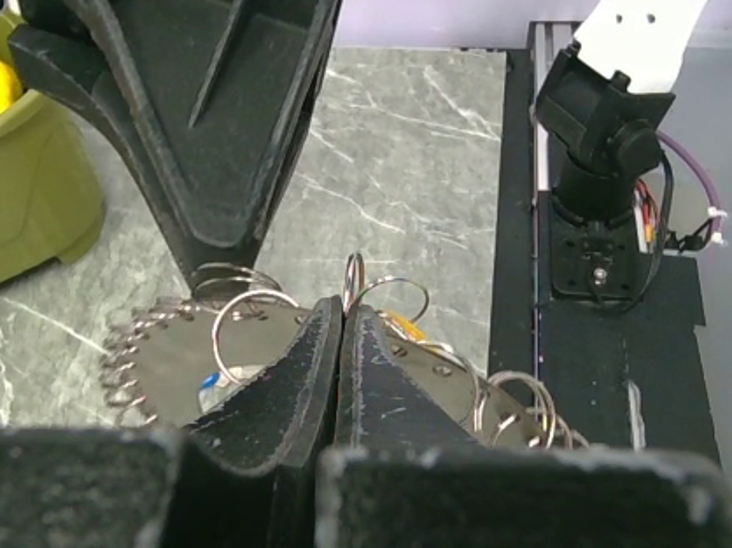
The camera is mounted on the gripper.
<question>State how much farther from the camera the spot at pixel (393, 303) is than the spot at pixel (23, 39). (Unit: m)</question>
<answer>Close to 0.328 metres.</answer>
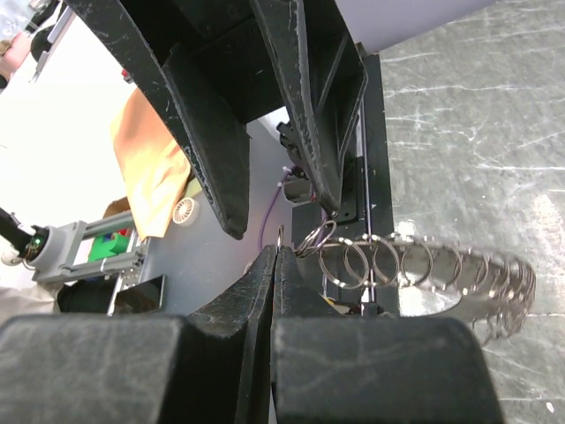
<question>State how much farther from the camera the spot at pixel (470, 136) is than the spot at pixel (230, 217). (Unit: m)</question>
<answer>Close to 0.335 metres.</answer>
